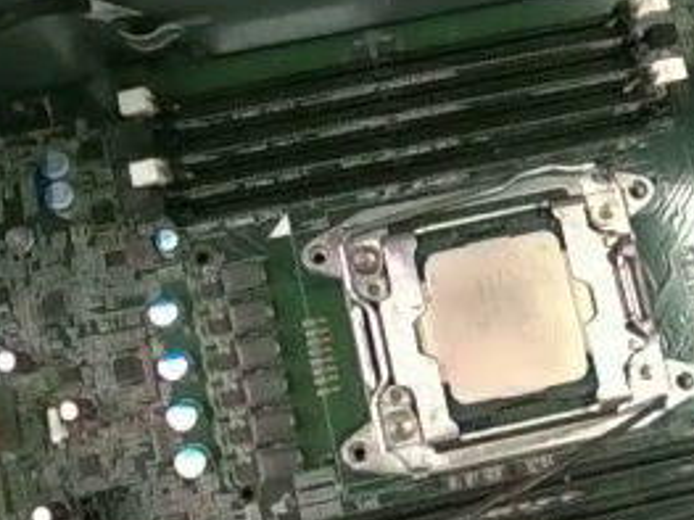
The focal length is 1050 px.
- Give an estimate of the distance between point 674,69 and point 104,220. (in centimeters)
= 16.6
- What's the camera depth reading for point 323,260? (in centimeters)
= 29.9
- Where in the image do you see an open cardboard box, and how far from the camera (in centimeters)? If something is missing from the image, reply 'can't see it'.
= can't see it
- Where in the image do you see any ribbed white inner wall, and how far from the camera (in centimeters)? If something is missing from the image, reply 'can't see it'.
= can't see it
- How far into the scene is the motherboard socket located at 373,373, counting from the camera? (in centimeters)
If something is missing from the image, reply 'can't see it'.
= 29.2
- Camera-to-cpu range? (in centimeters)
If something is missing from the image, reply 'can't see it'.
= 28.9
